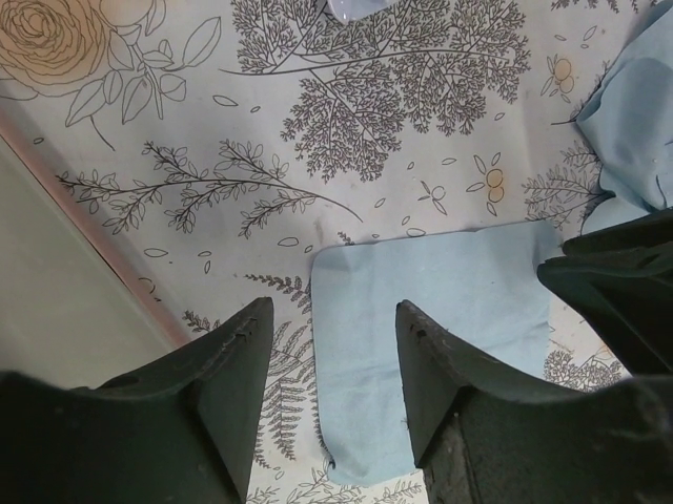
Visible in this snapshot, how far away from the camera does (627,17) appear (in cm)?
20.0

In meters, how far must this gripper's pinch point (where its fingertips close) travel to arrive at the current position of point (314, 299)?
0.03

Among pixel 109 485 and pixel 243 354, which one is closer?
pixel 109 485

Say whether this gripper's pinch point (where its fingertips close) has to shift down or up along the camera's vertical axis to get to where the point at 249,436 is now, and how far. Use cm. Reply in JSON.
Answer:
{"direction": "down", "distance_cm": 3.1}

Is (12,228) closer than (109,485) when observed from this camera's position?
No

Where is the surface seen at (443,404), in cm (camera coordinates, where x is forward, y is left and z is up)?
(8.2, -2.1, -3.0)

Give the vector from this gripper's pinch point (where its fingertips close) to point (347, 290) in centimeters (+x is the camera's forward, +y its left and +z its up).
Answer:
(3.7, -0.6, 0.4)

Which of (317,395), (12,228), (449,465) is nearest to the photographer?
(449,465)

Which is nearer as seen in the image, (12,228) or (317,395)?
(12,228)

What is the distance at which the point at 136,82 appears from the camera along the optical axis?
140mm

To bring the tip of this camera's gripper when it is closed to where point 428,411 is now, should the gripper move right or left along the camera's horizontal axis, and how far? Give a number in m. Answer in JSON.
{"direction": "right", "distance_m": 0.023}

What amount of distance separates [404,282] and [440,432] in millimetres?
114

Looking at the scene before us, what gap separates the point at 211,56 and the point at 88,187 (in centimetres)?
6.4

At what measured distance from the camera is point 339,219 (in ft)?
0.58

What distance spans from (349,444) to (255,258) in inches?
4.36

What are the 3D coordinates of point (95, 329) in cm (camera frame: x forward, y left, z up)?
(15.5, 9.3, -2.8)

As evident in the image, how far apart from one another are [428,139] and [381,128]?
2.3cm

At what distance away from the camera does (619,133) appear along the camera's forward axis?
0.21 meters

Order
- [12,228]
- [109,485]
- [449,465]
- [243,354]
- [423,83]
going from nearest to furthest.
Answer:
[109,485], [449,465], [243,354], [12,228], [423,83]

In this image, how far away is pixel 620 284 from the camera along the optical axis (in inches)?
6.45

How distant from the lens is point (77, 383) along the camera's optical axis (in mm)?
158

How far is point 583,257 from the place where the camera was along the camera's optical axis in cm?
18.4

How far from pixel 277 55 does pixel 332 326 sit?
11.5 cm

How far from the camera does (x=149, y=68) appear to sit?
14.0 cm

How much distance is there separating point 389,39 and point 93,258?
14.3 cm

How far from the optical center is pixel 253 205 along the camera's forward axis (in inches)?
6.44

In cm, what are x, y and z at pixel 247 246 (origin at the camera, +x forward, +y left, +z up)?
(16.7, 3.7, 0.4)
